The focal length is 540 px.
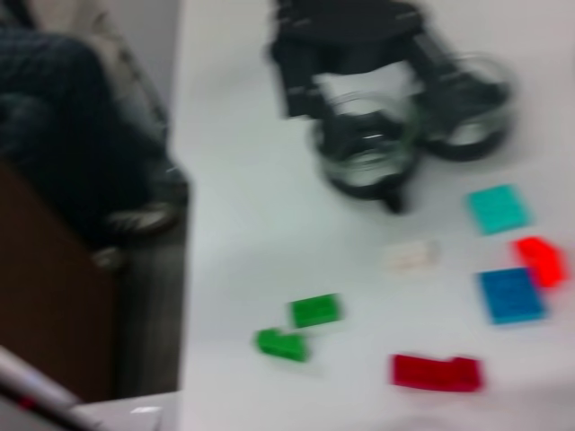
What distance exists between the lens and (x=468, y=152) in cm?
39.3

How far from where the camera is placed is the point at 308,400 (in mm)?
327

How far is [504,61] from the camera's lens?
0.45 metres

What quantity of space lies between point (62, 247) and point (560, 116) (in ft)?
3.54

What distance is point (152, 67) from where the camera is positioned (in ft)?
2.98

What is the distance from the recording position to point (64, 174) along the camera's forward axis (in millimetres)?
1294

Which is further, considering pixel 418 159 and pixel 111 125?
pixel 111 125

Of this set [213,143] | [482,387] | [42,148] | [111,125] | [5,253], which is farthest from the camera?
[111,125]

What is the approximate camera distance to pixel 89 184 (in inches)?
55.80

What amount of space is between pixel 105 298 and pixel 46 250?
257 mm

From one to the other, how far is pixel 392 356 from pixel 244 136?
0.24m

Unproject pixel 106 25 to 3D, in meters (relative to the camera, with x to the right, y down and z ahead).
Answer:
(-0.767, -0.791, 2.256)

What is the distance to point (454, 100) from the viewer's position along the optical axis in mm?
325

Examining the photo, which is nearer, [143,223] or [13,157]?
[13,157]

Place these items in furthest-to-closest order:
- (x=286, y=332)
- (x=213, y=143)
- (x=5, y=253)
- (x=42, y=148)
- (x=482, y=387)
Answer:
(x=42, y=148) > (x=5, y=253) > (x=213, y=143) > (x=286, y=332) > (x=482, y=387)

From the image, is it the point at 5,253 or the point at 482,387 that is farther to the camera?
the point at 5,253

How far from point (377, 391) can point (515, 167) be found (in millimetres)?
188

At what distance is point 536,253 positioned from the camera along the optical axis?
33.6 cm

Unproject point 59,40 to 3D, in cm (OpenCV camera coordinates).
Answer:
(-52.6, -39.9, 123.9)

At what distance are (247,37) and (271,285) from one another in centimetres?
30.0

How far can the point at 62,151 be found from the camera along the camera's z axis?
4.232 ft

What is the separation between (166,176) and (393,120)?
125.6 centimetres

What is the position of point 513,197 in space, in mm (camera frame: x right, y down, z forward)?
(148, -13, 370)
